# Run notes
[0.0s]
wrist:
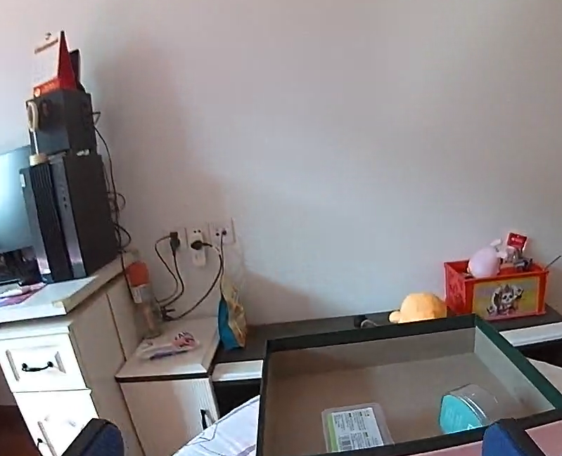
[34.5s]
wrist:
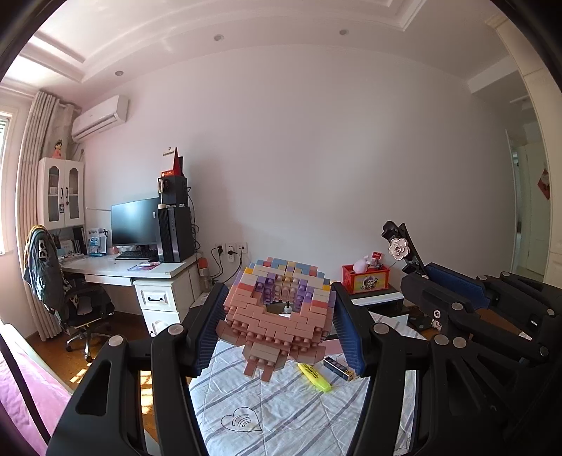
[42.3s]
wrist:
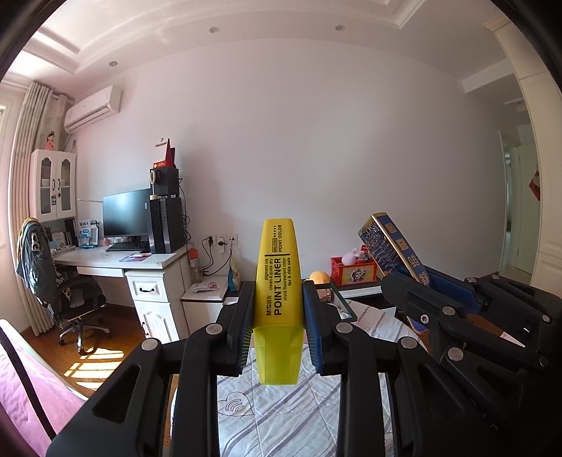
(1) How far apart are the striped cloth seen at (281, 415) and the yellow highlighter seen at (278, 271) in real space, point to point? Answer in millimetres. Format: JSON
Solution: {"value_mm": 315}
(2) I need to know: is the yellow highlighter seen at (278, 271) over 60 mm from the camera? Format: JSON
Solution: {"value": true}
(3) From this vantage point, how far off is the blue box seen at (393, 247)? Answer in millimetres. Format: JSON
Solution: {"value_mm": 111}
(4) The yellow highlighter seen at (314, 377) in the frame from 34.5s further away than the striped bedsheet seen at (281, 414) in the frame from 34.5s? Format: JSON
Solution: {"value": true}
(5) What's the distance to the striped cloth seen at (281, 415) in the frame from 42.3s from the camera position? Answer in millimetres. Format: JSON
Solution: {"value_mm": 261}
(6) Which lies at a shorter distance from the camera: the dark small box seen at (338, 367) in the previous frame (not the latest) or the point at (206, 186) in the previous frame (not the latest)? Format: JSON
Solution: {"value": "dark small box seen at (338, 367) in the previous frame (not the latest)"}
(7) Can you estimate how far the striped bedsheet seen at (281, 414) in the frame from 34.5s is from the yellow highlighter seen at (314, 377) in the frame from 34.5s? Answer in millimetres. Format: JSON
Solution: {"value_mm": 107}
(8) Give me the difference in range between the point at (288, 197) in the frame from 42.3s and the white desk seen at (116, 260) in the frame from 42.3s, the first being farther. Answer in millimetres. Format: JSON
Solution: {"value_mm": 455}
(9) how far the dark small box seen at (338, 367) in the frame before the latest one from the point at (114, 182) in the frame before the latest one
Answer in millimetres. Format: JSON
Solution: {"value_mm": 2188}
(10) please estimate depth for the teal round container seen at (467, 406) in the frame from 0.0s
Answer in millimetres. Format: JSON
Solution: {"value_mm": 324}
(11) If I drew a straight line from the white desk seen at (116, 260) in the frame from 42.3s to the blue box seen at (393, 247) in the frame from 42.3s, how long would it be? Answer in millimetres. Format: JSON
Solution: {"value_mm": 1546}
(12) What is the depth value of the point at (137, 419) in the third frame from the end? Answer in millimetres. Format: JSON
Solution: {"value_mm": 1191}
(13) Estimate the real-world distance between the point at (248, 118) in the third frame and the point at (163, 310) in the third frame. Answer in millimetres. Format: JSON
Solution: {"value_mm": 1491}
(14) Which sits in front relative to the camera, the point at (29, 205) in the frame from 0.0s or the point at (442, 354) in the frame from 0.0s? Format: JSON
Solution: {"value": "point at (442, 354) in the frame from 0.0s"}
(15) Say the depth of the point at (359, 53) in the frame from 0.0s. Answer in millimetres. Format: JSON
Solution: {"value_mm": 1378}
